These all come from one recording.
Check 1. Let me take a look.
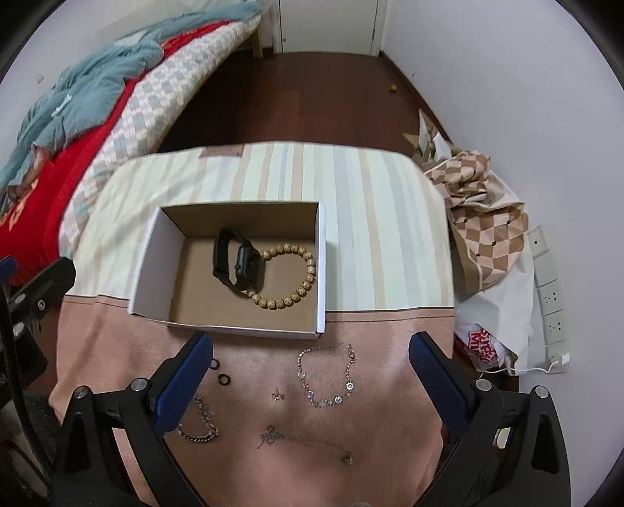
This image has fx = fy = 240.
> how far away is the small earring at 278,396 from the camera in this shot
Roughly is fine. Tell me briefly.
Somewhere near 218 mm.
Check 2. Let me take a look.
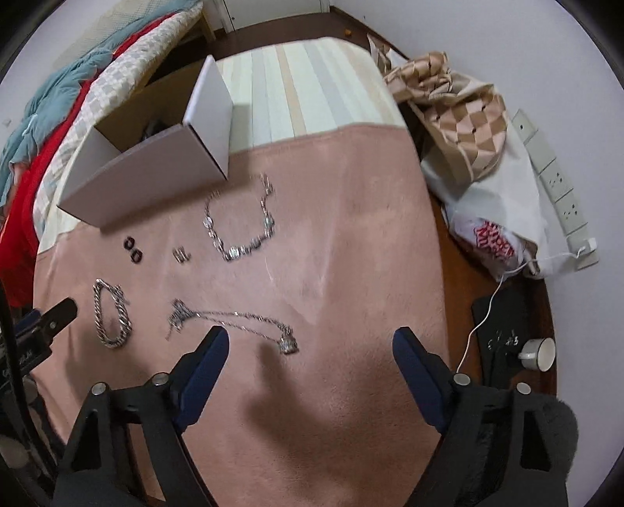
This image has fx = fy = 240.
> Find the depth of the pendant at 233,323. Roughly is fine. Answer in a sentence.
The depth is 154 mm.
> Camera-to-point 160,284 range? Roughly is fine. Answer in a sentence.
It's roughly 169 mm from the lens.
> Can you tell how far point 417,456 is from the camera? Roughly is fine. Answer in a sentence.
It's about 113 mm away.
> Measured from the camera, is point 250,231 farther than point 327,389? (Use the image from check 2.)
Yes
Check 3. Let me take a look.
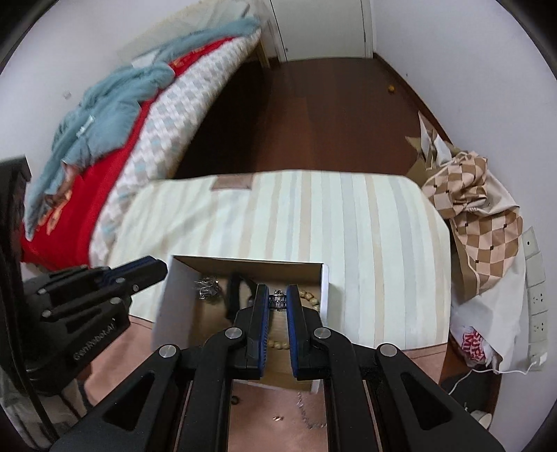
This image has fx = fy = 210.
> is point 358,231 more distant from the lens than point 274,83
No
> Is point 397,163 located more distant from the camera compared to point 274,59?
No
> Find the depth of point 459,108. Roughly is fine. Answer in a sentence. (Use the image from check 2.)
The camera is 447 mm from point 459,108.
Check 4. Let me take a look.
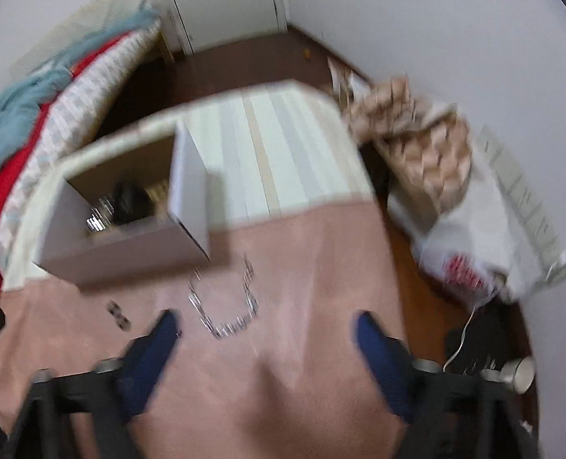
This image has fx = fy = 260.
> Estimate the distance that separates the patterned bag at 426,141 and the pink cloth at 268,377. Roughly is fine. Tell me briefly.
669 mm or so.
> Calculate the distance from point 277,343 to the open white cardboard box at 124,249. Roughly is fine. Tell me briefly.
About 147 mm, straight-line.
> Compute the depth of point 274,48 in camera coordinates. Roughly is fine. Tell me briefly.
Depth: 1543 mm.
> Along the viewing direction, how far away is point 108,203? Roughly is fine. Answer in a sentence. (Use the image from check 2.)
I'd estimate 163 mm.
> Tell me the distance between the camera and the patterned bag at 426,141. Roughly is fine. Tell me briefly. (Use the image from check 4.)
Depth: 580 mm.
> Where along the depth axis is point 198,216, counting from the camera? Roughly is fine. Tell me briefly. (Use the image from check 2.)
Roughly 181 mm from the viewpoint.
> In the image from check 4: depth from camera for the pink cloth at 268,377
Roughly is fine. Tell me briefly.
Close to 172 mm.
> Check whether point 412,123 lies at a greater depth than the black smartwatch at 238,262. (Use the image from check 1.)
Yes
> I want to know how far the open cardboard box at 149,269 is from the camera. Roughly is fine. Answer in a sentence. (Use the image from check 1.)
It's about 206 mm away.
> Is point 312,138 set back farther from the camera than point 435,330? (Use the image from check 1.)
Yes
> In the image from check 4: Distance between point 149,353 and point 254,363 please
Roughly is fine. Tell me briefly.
Somewhere around 125 mm.
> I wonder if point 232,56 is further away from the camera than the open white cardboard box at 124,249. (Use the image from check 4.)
Yes
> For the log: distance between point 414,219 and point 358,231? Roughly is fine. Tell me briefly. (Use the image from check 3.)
Close to 85 mm.
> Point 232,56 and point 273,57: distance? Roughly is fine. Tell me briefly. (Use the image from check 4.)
About 339 mm.
